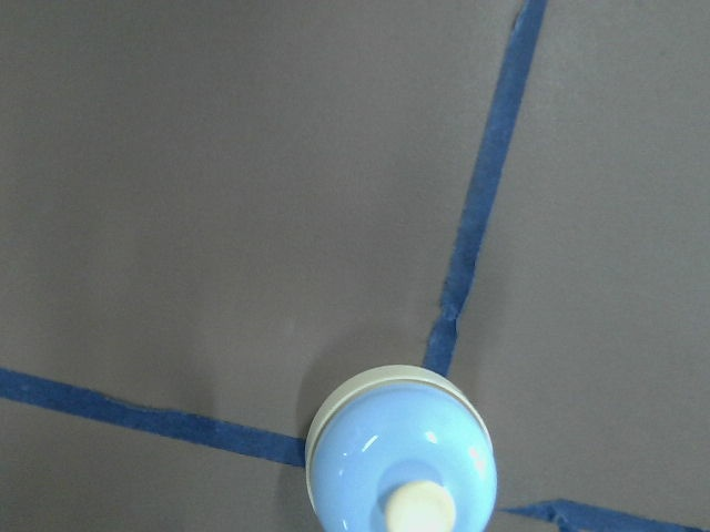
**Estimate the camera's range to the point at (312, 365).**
182 mm from the camera.

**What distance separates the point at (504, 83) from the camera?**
Depth: 182 mm.

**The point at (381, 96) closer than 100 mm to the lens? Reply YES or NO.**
NO

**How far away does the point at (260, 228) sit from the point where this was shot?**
178 mm, roughly.

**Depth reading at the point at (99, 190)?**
It's roughly 173 mm from the lens.

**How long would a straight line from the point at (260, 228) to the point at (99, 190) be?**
It comes to 55 mm.

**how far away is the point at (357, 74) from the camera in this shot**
The point at (357, 74) sits about 177 mm away.

